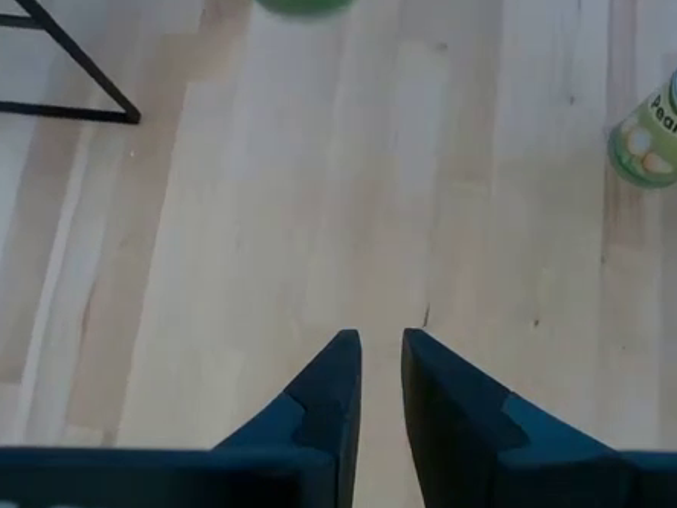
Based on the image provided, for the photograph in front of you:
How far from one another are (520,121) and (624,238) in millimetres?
132

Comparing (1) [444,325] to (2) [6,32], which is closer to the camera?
(1) [444,325]

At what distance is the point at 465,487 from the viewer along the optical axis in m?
0.066

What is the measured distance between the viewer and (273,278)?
16.48 inches

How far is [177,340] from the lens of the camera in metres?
0.412

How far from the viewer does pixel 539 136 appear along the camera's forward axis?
1.418 feet

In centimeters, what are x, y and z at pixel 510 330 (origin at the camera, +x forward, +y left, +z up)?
(39.9, -13.8, -6.2)

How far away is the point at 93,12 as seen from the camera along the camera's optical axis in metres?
0.484

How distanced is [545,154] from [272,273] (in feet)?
0.839

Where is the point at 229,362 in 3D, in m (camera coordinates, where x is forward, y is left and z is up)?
(0.406, 0.091, -0.090)

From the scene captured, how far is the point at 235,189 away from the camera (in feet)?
1.435

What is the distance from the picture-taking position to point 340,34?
1.522 feet

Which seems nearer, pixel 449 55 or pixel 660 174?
pixel 660 174

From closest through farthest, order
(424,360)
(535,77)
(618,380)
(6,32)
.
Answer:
(424,360) → (618,380) → (535,77) → (6,32)

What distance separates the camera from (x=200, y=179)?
0.441 metres

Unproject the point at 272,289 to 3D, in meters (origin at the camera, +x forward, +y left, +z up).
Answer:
(0.417, 0.056, -0.030)

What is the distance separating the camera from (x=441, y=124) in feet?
1.442

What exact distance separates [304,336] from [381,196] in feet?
0.449

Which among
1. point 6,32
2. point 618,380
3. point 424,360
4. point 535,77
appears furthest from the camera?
point 6,32

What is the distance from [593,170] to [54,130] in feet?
1.604

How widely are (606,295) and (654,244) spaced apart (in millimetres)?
60

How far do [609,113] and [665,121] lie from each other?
3.52 inches
